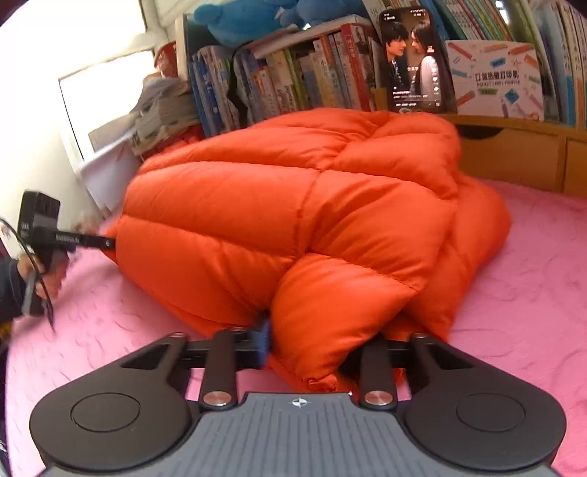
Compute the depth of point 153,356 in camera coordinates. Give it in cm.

It's about 7.4 centimeters away.

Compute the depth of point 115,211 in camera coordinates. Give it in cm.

It's about 67.4 centimeters away.

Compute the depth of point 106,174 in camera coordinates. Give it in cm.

It's about 64.1 centimeters away.

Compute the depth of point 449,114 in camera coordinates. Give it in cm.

It's about 26.4 centimeters away.

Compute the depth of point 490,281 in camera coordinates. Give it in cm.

It's about 16.4 centimeters away.

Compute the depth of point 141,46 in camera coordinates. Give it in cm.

It's about 60.4 centimeters away.

